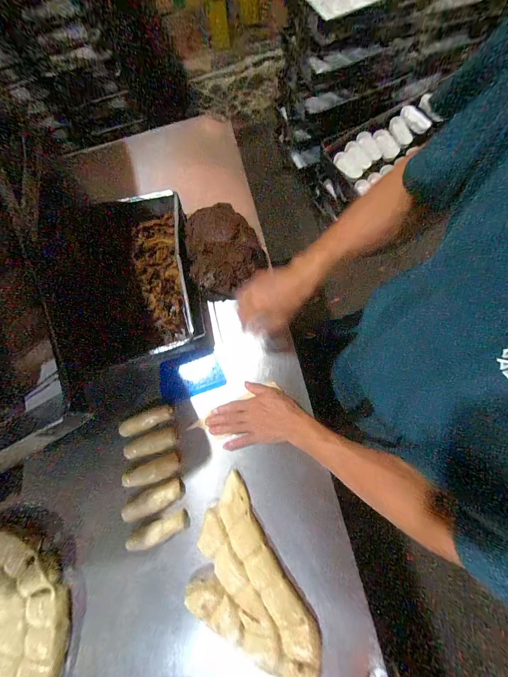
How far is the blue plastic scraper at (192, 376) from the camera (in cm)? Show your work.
Opposite edges: (159, 390), (221, 366)
True size ≈ 13.2 cm
Size in the image = √((221 - 159)² + (390 - 366)²) = 66 px
Focal length ≈ 260 px
Depth = focal length × true size / size in the image = 260 × 13.2 / 66 = 52.0 cm
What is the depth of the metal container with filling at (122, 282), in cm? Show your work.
Opposite edges: (76, 202), (111, 366)
True size ≈ 34.1 cm
Size in the image = √((111 - 76)² + (366 - 202)²) = 168 px
Depth = focal length × true size / size in the image = 260 × 34.1 / 168 = 52.8 cm
